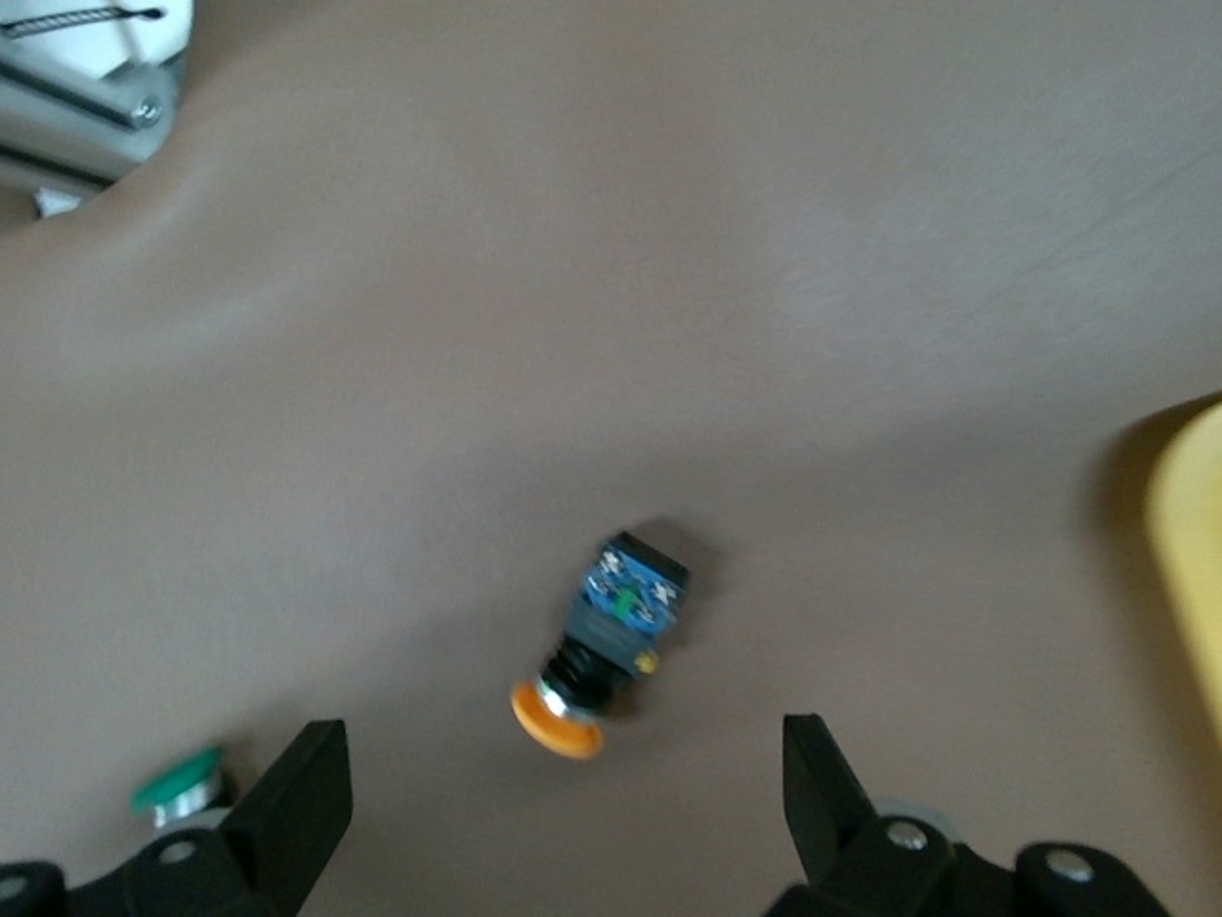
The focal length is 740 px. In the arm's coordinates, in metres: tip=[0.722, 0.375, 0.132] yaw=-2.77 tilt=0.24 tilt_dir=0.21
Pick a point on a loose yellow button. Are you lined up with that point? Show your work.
Loose yellow button: pixel (602, 648)
Where the gripper would land: (653, 603)
Error right in the image ≈ -0.020 m
Error up in the image ≈ -0.018 m
Image right, in the arm's axes = (cos(yaw), sin(yaw)) = (cos(-2.77), sin(-2.77)) = (-0.932, -0.363)
Image up, in the arm's axes = (-sin(yaw), cos(yaw)) = (0.363, -0.932)
Move = error right · image right + error up · image up = -0.020 · (-0.932, -0.363) + (-0.018) · (0.363, -0.932) = (0.012, 0.024) m
New position = tip + move = (0.722, 0.375) + (0.012, 0.024) = (0.734, 0.399) m
Length of the move = √(0.012² + 0.024²) = 0.027 m
Lined up (within 0.02 m)? 0.027 ≥ 0.02, so no
